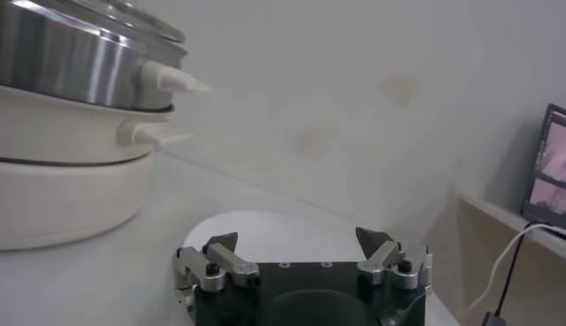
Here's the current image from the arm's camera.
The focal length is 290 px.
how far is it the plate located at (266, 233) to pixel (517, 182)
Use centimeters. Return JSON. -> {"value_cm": 64.9}
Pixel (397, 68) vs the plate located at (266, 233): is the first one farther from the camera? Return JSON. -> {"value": true}
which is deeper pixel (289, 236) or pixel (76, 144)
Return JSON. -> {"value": "pixel (289, 236)"}
